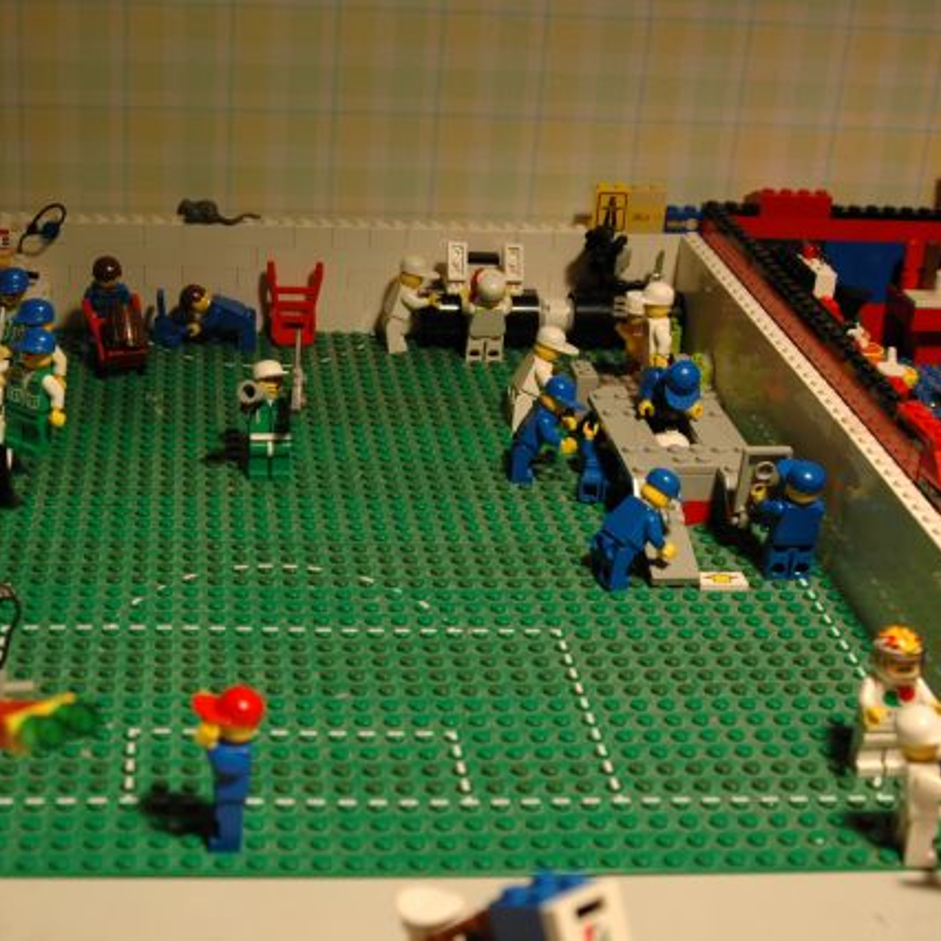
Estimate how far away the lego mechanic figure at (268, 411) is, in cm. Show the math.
Edge pixels: (261, 359), (270, 478)
Actual size ≈ 4.2 cm
Size in pixels = √((270 - 261)² + (478 - 359)²) = 119 px
Focal length ≈ 1800 px
Depth = focal length · actual size / size in pixels = 1800 · 4.2 / 119 = 63.5 cm
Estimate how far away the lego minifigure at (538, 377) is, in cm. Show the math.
Edge pixels: (575, 347), (509, 425)
Actual size ≈ 3.9 cm
Size in pixels = √((575 - 509)² + (425 - 347)²) = 102 px
Depth = focal length · actual size / size in pixels = 1800 · 3.9 / 102 = 68.8 cm
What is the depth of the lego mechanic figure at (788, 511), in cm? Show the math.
Edge pixels: (791, 458), (783, 579)
Actual size ≈ 4.0 cm
Size in pixels = √((791 - 783)² + (579 - 458)²) = 121 px
Depth = focal length · actual size / size in pixels = 1800 · 4.0 / 121 = 59.5 cm
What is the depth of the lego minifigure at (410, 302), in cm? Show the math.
Edge pixels: (430, 267), (385, 350)
Actual size ≈ 4.0 cm
Size in pixels = √((430 - 385)² + (350 - 267)²) = 94 px
Depth = focal length · actual size / size in pixels = 1800 · 4.0 / 94 = 76.6 cm
